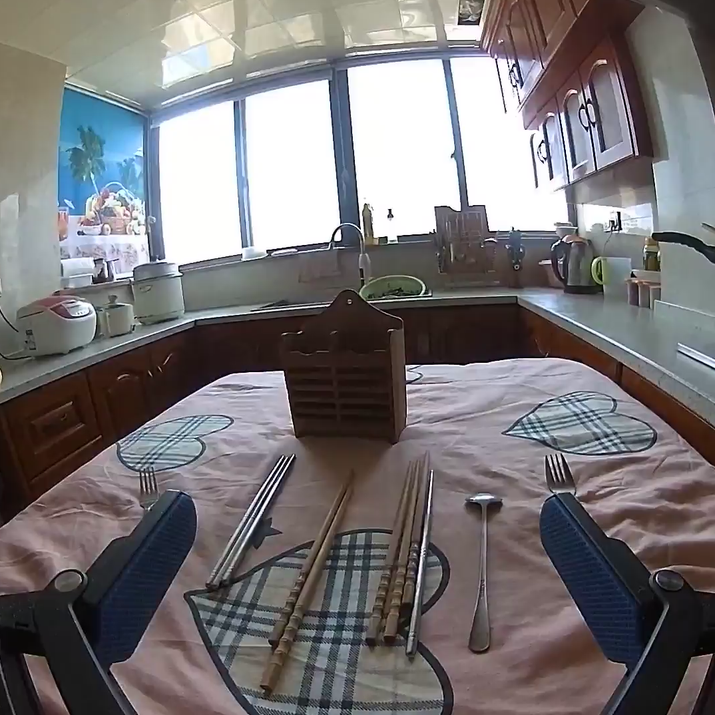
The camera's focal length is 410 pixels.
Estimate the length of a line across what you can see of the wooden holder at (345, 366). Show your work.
Physical size ≈ 19.2 cm
Edges: (341, 292), (344, 435)
Apparent size = √((344 − 341)² + (435 − 292)²) = 143 px
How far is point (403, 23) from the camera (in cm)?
157.9
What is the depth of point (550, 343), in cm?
114.6
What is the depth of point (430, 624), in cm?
22.7
